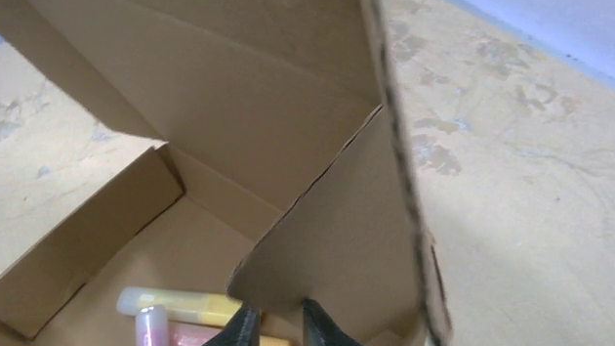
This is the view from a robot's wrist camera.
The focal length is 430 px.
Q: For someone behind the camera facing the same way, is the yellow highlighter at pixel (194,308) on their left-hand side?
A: yes
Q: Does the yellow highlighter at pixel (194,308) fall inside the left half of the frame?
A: yes
